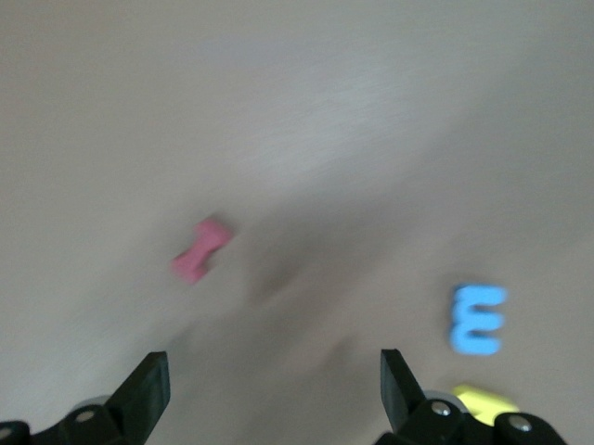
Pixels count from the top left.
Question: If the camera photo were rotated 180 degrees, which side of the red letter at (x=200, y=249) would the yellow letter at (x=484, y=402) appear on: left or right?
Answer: left

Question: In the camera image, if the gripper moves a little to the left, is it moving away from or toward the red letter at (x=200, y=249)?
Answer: toward

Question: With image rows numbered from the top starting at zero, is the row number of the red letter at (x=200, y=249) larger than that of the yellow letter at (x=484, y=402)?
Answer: no

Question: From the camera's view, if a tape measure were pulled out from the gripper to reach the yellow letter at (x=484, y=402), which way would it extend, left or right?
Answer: right

